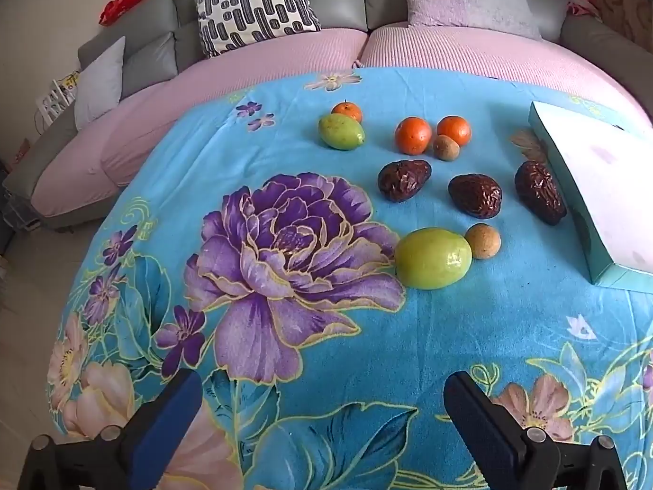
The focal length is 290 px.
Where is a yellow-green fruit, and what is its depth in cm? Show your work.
Pixel: (432, 258)
Endpoints: (433, 227), (433, 289)
Span in pixels = 289 - 227 = 62 px
Actual span ~ 4.3 cm
Distance from the camera = focal length * actual span / span in pixels = 290 * 4.3 / 62 = 20.1 cm
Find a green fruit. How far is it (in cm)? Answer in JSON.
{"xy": [340, 132], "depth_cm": 28.9}
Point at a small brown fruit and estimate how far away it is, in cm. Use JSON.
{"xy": [485, 241], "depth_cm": 19.0}
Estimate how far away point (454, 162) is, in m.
0.26
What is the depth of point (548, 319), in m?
0.16
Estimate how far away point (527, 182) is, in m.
0.19
